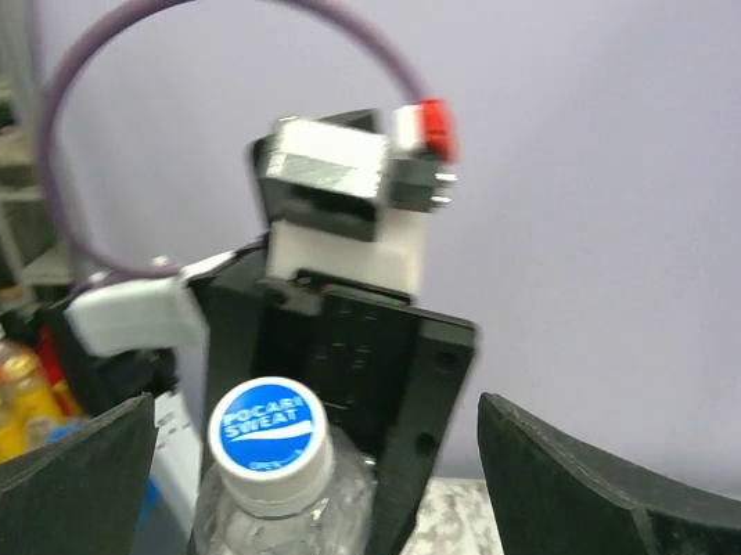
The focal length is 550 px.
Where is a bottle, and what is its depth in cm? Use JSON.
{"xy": [284, 501], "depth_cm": 14.0}
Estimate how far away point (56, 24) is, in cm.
59.3
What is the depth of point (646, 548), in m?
0.07
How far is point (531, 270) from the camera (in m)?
0.68
